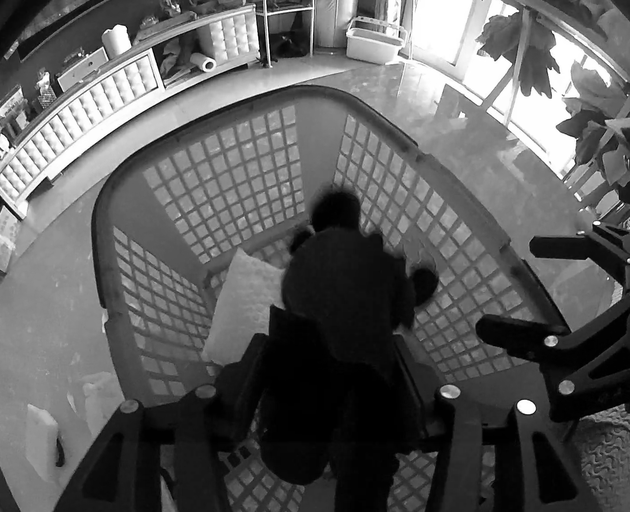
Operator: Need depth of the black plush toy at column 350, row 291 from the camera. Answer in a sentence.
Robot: The distance between the lens and the black plush toy at column 350, row 291 is 3.5 in.
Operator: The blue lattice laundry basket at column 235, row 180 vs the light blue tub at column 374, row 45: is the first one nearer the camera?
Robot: Yes
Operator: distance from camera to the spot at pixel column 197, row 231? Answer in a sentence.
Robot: The photo places the spot at pixel column 197, row 231 at a depth of 7.5 in.
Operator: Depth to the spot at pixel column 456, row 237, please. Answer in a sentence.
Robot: From where the picture was taken, the spot at pixel column 456, row 237 is about 5.3 in away.
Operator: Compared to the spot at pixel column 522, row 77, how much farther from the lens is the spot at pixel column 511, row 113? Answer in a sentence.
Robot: Taking the spot at pixel column 522, row 77 as the reference, the spot at pixel column 511, row 113 is farther away by 6.8 in.
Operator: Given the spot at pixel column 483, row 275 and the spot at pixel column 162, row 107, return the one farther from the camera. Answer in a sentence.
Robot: Between the spot at pixel column 483, row 275 and the spot at pixel column 162, row 107, the one lying at greater depth is the spot at pixel column 162, row 107.
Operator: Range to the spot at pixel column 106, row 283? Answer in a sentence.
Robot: From the lens, the spot at pixel column 106, row 283 is about 3.7 in away.
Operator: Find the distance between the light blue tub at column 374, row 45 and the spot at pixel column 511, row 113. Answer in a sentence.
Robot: distance from the light blue tub at column 374, row 45 to the spot at pixel column 511, row 113 is roughly 37.2 in
